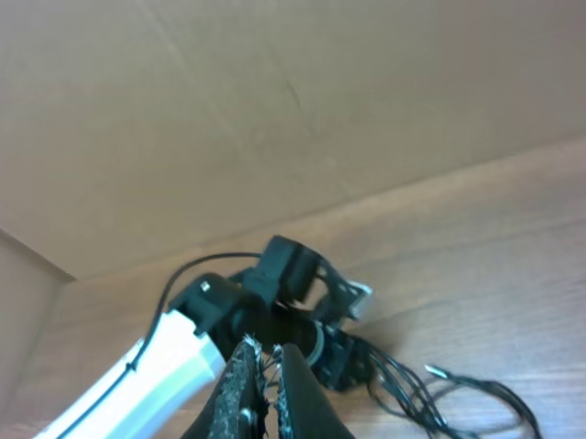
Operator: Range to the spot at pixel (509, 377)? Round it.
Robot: about 52 centimetres
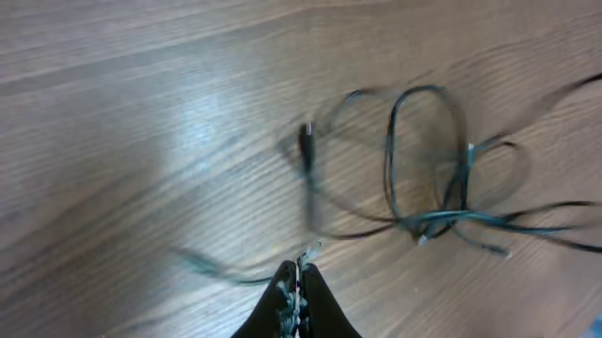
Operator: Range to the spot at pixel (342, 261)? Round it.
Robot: about 35 centimetres
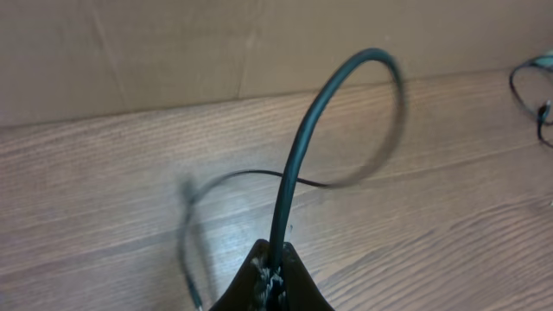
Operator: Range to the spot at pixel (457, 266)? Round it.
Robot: about 40 centimetres
